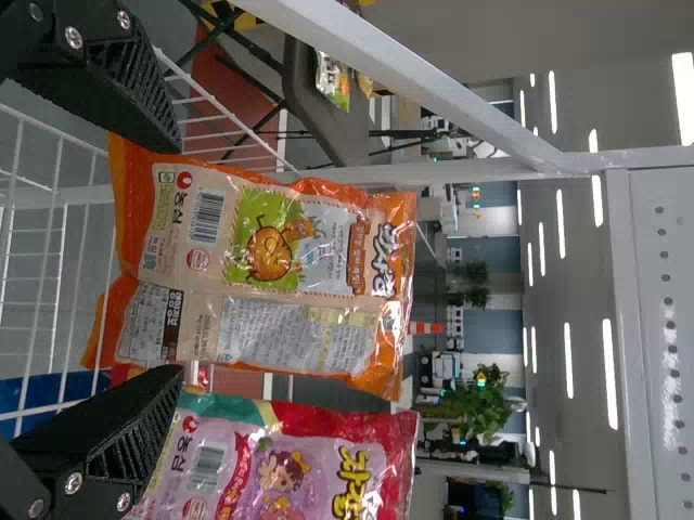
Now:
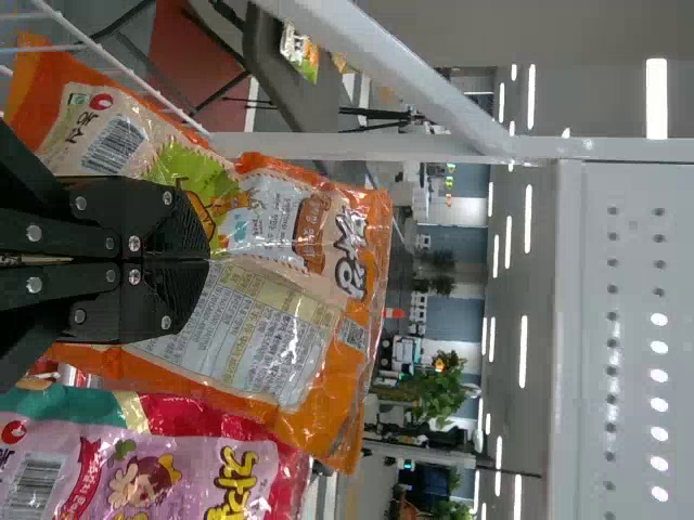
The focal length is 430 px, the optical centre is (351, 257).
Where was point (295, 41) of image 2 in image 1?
[328, 75]
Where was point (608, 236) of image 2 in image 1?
[658, 233]
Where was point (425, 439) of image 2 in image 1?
[475, 454]
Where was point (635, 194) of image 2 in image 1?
[678, 194]
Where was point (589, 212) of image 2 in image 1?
[637, 213]
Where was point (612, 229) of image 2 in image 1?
[660, 226]
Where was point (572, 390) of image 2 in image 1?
[638, 367]
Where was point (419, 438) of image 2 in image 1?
[468, 454]
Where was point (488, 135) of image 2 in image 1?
[541, 153]
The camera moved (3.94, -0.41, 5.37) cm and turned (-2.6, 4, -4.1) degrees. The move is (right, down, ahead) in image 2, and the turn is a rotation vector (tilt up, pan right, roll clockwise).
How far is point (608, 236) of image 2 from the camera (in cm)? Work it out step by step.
Match in image 1: (658, 233)
Lens distortion: small
Corrected for the turn = (658, 233) rotated by (2.6, -4, 4.1) degrees = (617, 235)
Disparity in x = 617 - 608 = 9 px, too small to triangulate
Depth by eye: about 25.6 cm
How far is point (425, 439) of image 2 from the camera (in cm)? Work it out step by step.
Match in image 1: (475, 454)
Lens distortion: small
Corrected for the turn = (475, 454) rotated by (2.6, -4, 4.1) degrees = (428, 435)
Disparity in y = 435 - 439 = -4 px, too small to triangulate
Depth by eye: about 362.9 cm
